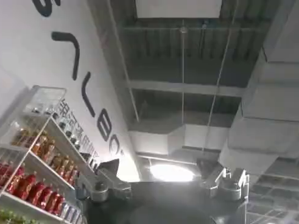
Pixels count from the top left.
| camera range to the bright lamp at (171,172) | 25.7ft |
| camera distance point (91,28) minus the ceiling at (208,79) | -4.2ft |
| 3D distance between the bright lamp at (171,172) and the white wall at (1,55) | 23.3ft |
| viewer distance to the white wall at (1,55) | 5.4ft |
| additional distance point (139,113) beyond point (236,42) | 5.9ft |
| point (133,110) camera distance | 18.9ft |
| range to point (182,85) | 14.4ft |
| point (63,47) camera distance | 8.0ft |
